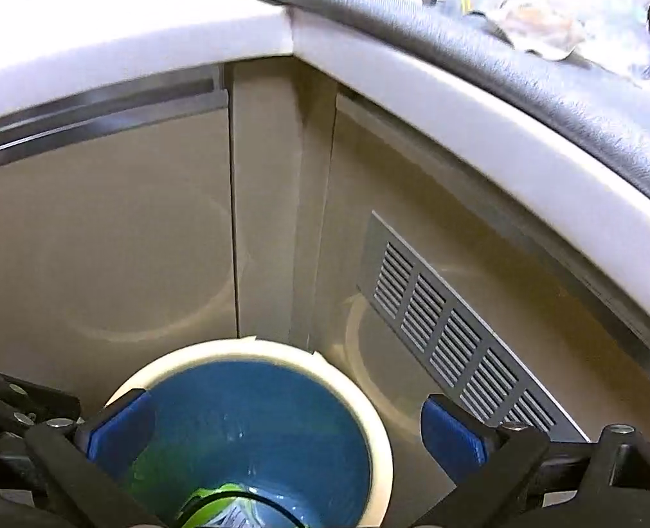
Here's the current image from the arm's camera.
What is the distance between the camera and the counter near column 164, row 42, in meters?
0.299
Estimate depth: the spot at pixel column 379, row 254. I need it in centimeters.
38.4
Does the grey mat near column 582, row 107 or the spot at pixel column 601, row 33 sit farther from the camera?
spot at pixel column 601, row 33
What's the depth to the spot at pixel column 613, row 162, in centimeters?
17.6
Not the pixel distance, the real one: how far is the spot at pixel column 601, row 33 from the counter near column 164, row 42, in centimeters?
33.4
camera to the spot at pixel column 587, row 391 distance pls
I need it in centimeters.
23.6
